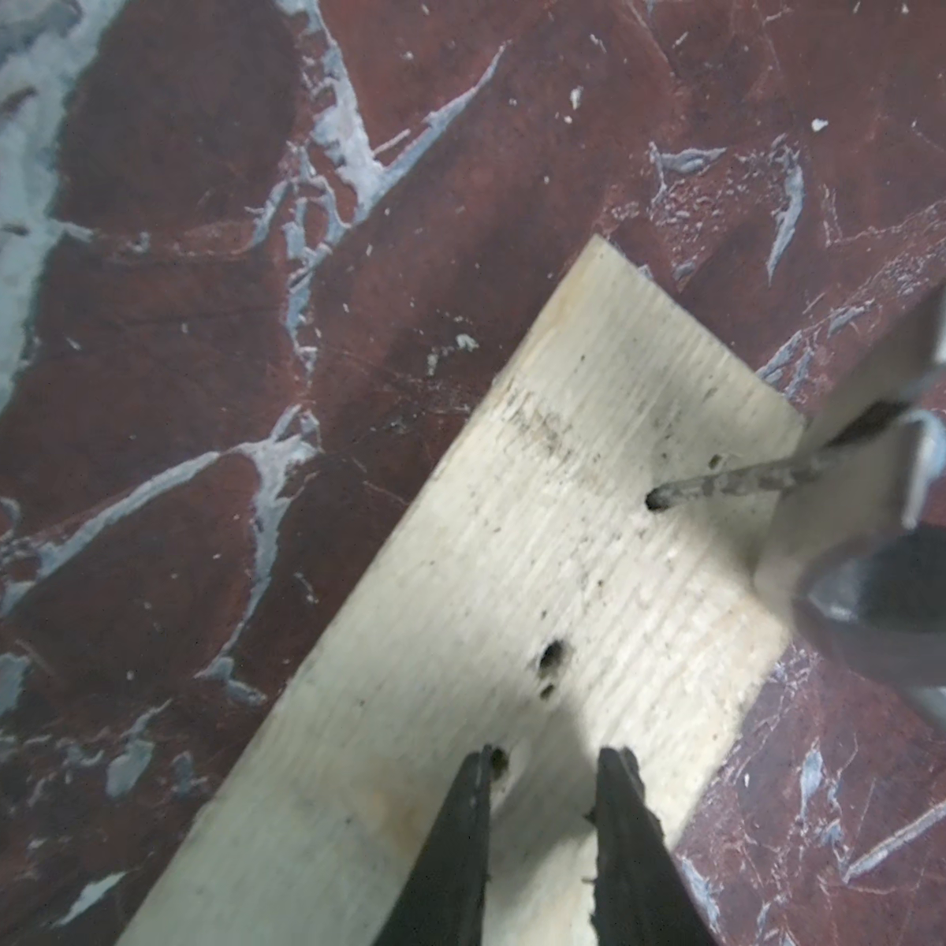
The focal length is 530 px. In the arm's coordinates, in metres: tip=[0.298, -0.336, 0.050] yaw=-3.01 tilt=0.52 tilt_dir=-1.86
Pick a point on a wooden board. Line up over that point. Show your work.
Wooden board: pixel (524, 614)
Going straight down, the gripper lands at: (538, 761)
Offset right in the picture ≈ -0.002 m
Offset up in the picture ≈ 0.025 m
Picture right, in the arm's axes = (cos(yaw), sin(yaw)) = (cos(-3.01), sin(-3.01)) = (-0.991, -0.131)
Picture up, in the arm's axes = (-sin(yaw), cos(yaw)) = (0.131, -0.991)
Move = offset right × picture right + offset up × picture up = -0.002 × (-0.991, -0.131) + 0.025 × (0.131, -0.991) = (0.005, -0.025) m
Target = tip + move = (0.298, -0.336) + (0.005, -0.025) = (0.303, -0.361) m
Length of the move = √(0.005² + (-0.025)²) = 0.025 m
Lined up already (within 0.02 m)? 0.025 ≥ 0.02, so no
